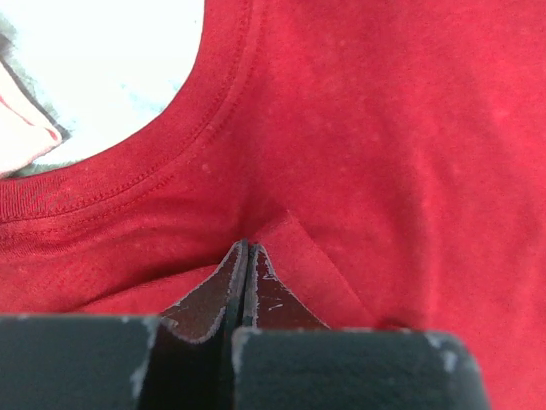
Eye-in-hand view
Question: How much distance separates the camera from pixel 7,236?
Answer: 16.2 centimeters

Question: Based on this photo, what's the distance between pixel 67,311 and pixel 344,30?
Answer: 18.2 centimeters

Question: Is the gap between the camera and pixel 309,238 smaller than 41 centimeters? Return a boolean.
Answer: true

